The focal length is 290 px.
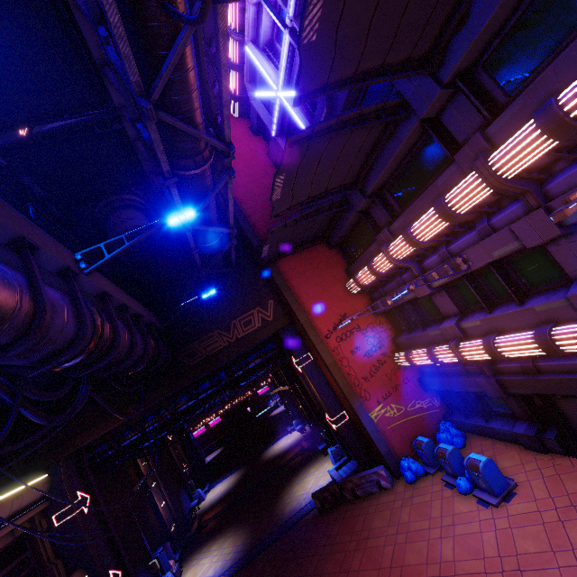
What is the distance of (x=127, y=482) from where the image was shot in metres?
19.6

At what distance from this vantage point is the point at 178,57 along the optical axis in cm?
555

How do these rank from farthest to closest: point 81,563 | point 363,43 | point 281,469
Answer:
point 281,469 → point 81,563 → point 363,43

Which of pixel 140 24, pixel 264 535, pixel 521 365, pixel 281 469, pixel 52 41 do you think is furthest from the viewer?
pixel 281 469

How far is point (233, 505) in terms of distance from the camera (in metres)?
22.4

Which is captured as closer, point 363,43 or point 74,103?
point 363,43

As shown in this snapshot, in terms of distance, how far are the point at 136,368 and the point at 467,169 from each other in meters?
12.9

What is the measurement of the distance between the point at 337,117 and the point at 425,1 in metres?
2.80

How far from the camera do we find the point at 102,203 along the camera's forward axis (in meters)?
15.6

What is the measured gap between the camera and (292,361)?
19.0 metres

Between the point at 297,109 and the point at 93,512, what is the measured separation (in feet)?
72.9

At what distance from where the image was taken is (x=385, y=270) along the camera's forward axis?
13.0 metres

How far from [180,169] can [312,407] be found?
2180cm

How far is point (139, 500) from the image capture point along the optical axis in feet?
65.0

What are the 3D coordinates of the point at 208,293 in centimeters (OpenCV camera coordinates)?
(-437, 27, 1579)

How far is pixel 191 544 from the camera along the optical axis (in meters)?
20.2

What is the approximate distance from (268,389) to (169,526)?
42.4m

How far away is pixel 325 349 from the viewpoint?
597 inches

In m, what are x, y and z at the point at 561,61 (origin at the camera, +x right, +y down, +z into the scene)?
(5.35, -4.45, 5.66)

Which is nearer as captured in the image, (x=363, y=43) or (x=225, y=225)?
(x=363, y=43)

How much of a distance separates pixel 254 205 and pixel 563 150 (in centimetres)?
1368

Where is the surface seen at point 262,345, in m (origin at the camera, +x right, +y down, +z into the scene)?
(-1.91, 4.25, 21.42)

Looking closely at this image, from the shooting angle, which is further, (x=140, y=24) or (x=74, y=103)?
(x=74, y=103)
